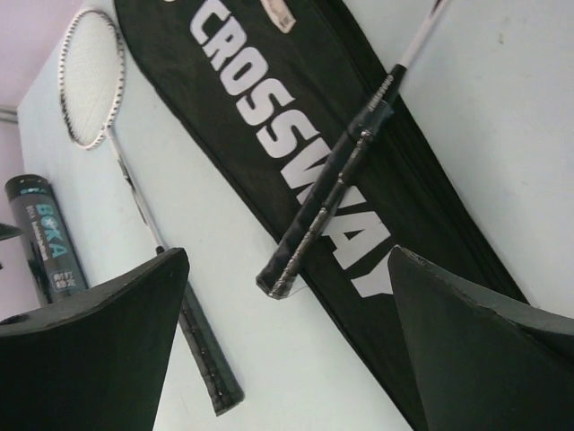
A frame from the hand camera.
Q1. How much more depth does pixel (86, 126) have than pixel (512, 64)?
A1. 339 millimetres

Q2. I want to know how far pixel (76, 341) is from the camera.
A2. 73 millimetres

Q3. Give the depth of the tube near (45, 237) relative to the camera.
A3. 564 millimetres

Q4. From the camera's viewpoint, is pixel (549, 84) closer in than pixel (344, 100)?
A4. Yes

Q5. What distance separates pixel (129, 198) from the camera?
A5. 487 millimetres

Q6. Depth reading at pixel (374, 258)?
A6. 264 millimetres

